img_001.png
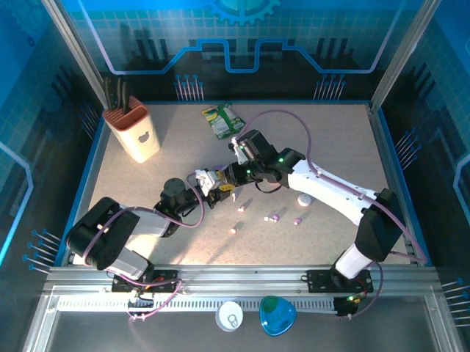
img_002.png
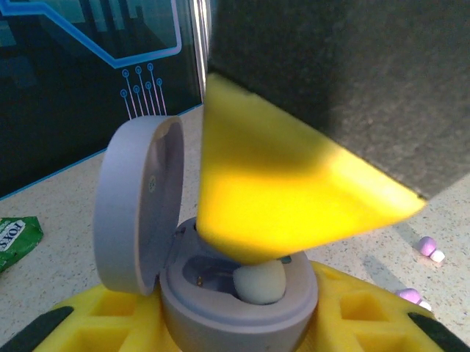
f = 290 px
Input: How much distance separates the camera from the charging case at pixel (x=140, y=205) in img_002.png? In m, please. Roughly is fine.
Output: Looking through the camera, the charging case at pixel (x=140, y=205) in img_002.png is about 0.05 meters away.
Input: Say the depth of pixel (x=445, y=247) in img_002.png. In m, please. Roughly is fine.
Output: Pixel (x=445, y=247) in img_002.png has a depth from the camera of 0.30 meters.
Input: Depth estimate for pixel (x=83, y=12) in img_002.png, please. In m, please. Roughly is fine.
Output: Pixel (x=83, y=12) in img_002.png is at a depth of 0.52 meters.
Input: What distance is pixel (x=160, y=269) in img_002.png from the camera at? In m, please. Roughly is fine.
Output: Pixel (x=160, y=269) in img_002.png is at a depth of 0.07 meters.
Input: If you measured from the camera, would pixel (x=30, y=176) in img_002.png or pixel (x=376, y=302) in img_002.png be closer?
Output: Comparing pixel (x=30, y=176) in img_002.png and pixel (x=376, y=302) in img_002.png, the smaller distance from the camera belongs to pixel (x=376, y=302) in img_002.png.
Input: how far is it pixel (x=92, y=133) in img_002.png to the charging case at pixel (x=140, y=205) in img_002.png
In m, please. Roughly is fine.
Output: distance from pixel (x=92, y=133) in img_002.png to the charging case at pixel (x=140, y=205) in img_002.png is roughly 0.61 meters
